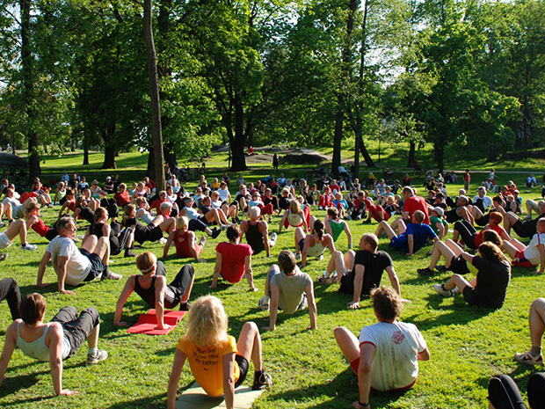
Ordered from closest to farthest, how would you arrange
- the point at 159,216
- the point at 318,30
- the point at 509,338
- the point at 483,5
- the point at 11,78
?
the point at 509,338, the point at 159,216, the point at 11,78, the point at 318,30, the point at 483,5

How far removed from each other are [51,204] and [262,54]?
22.4 m

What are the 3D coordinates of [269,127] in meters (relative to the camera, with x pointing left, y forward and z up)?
(0.28, 38.01, 6.10)

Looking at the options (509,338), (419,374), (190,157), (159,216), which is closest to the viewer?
(419,374)

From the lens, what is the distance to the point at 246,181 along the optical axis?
105ft

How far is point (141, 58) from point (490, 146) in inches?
1389

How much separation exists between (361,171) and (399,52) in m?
10.6

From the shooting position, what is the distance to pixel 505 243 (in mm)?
10667

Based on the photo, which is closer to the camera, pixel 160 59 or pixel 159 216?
pixel 159 216

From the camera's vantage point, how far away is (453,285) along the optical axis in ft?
27.4

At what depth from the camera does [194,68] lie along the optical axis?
93.2 ft

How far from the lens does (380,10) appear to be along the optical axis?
101 ft

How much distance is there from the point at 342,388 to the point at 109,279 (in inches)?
217

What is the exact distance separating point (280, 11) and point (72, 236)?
107 ft

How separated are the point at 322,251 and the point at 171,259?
3.47m

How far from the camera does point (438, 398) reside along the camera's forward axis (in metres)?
5.13

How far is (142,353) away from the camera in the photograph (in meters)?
6.04

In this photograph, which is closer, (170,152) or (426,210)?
(426,210)

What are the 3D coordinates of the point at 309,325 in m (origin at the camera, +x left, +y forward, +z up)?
(-0.53, 7.04, -1.76)

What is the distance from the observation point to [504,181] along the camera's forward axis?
35557mm

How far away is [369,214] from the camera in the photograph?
57.7 feet

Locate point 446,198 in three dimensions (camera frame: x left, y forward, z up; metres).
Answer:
(-6.21, 17.85, 0.22)

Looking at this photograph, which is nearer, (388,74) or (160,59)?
(160,59)
